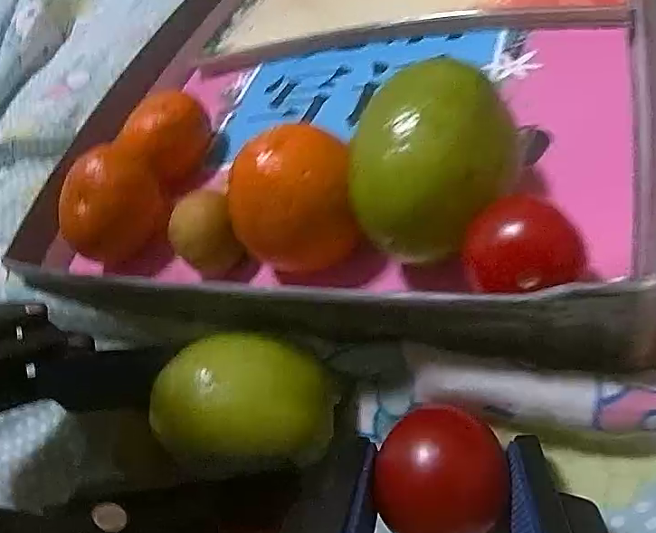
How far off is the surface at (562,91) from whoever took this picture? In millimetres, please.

Estimated at 168 millimetres.

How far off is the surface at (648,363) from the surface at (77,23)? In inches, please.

Just about 21.2 inches.

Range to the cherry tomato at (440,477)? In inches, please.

I'd estimate 3.9 inches.

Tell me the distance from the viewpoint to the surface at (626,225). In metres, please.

That's 0.128 metres.

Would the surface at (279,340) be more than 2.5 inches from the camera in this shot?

yes

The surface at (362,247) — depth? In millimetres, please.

Close to 160 millimetres.

